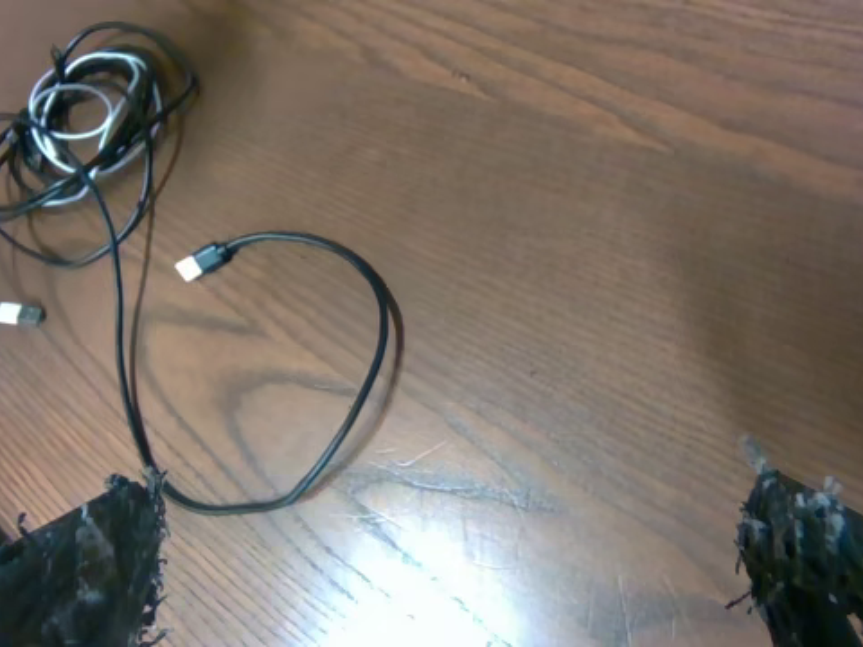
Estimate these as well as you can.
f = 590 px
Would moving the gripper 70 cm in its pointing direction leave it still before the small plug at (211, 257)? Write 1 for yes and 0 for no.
0
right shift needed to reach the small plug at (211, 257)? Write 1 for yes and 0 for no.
0
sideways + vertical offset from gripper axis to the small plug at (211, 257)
left by 14.6 cm, down by 4.6 cm
